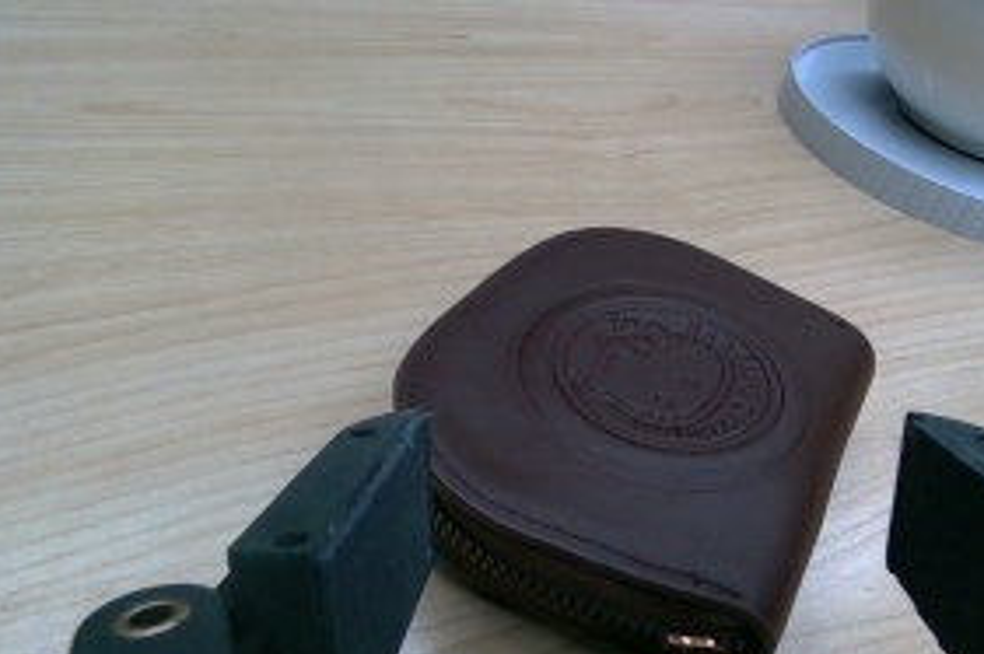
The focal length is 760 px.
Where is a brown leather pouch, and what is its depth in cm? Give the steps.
Pixel: (635, 382)
Endpoints: (396, 385), (815, 535)
Apparent size = √((815 − 396)² + (535 − 385)²) = 445 px
True size ≈ 8.2 cm
Distance from the camera = focal length × true size / apparent size = 760 × 8.2 / 445 = 14.0 cm
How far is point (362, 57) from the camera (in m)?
0.297
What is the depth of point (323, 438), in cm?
16.9
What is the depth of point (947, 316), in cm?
24.7
